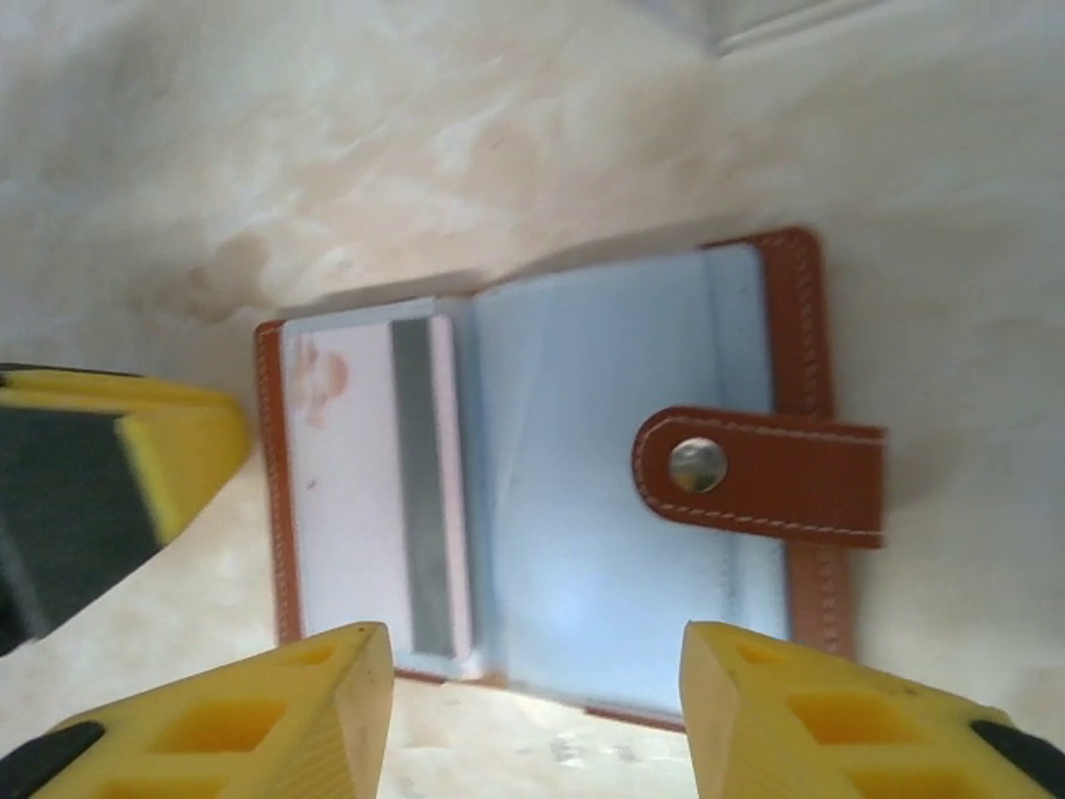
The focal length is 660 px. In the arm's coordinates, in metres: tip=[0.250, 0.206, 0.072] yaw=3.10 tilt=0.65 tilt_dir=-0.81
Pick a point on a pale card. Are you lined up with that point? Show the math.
Pale card: pixel (358, 500)
Where the gripper would land, going straight down: (659, 563)
Error right in the image ≈ -0.081 m
Error up in the image ≈ 0.009 m
Image right, in the arm's axes = (cos(yaw), sin(yaw)) = (cos(3.10), sin(3.10)) = (-0.999, 0.042)
Image up, in the arm's axes = (-sin(yaw), cos(yaw)) = (-0.042, -0.999)
Move = error right * image right + error up * image up = -0.081 * (-0.999, 0.042) + 0.009 * (-0.042, -0.999) = (0.081, -0.012) m
Goal = tip + move = (0.250, 0.206) + (0.081, -0.012) = (0.331, 0.194) m
Length of the move = sqrt(0.081^2 + (-0.012)^2) = 0.082 m
Lined up (within 0.02 m)? 0.082 >= 0.02, so no
